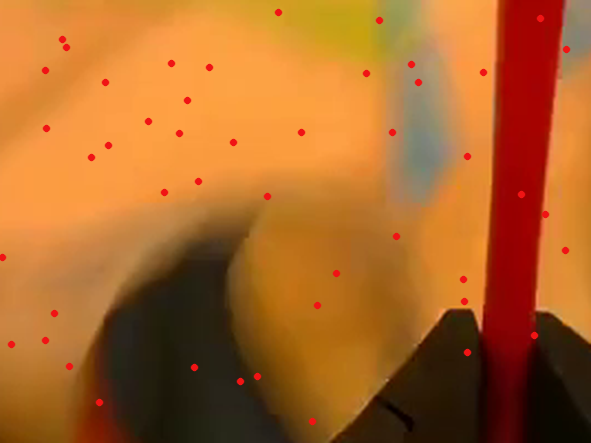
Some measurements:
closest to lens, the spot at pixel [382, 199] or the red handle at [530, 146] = The red handle at [530, 146].
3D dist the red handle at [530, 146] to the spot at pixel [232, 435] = 29.6 cm.
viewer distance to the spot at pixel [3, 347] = 35.8 cm.
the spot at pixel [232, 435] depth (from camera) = 34.9 cm.
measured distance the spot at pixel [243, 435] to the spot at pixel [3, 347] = 11.7 cm.
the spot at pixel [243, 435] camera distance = 34.9 cm.
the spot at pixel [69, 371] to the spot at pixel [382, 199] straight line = 16.7 cm.
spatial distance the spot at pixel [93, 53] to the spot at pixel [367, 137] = 12.8 cm.
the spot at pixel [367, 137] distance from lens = 33.5 cm.
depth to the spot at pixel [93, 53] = 34.1 cm.
